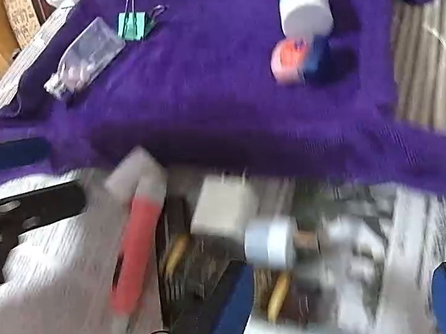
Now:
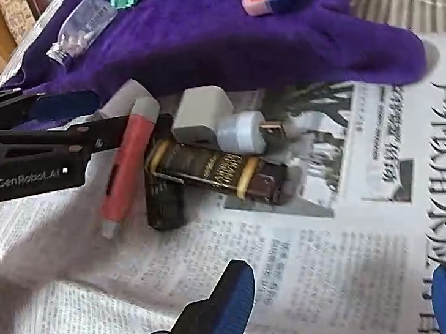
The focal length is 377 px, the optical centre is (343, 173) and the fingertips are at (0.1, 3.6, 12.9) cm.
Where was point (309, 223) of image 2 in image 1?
out of view
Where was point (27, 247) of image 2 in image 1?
[22, 319]
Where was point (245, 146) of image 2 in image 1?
[276, 263]
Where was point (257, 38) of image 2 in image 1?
[287, 116]
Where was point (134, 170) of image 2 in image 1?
[143, 259]
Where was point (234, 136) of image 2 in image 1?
[264, 251]
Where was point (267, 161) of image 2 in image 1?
[298, 277]
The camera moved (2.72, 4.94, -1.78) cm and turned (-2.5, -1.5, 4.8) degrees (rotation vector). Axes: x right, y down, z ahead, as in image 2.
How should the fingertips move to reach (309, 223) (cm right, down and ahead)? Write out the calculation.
In image 1: out of view, so can't triangulate
Depth by eye ≈ 17.7 cm
Right of the camera = (x - centre x) × depth / focal length = (309 - 343) × 17.7 / 377 = -1.6 cm
Down from the camera = (y - centre y) × depth / focal length = (223 - 173) × 17.7 / 377 = 2.3 cm
Offset = (right, down, depth) - fingertips = (-1.6, 2.3, 17.7) - (0.1, 3.6, 12.9) = (-1.7, -1.3, 4.8) cm
Would closing now pinch that exact spot? no
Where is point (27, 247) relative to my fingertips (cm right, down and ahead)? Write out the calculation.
In image 1: (22, 319)
Lens distortion: too large to triangulate
Depth by eye ≈ 19.6 cm
Right of the camera ≈ -22.7 cm
Down from the camera ≈ 5.3 cm
Offset = (right, down, depth) - fingertips = (-22.7, 5.3, 19.6) - (0.1, 3.6, 12.9) = (-22.8, 1.7, 6.7) cm
Would closing now pinch that exact spot? no
